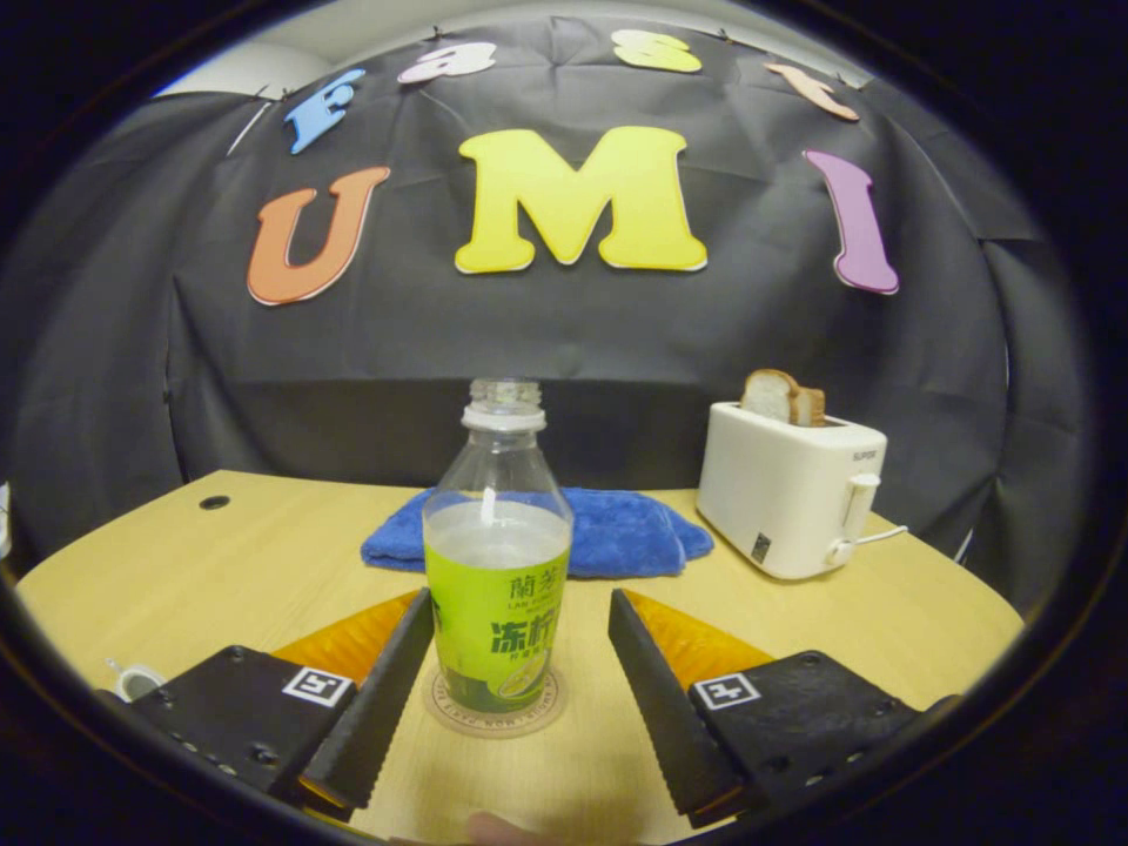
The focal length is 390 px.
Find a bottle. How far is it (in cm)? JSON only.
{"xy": [496, 515], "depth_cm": 13.2}
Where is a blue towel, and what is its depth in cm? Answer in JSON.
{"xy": [637, 538], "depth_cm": 36.4}
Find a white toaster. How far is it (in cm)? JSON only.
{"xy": [789, 483], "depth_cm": 30.8}
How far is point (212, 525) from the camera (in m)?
0.374
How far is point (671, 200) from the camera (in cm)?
45.1
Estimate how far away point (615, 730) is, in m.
0.158
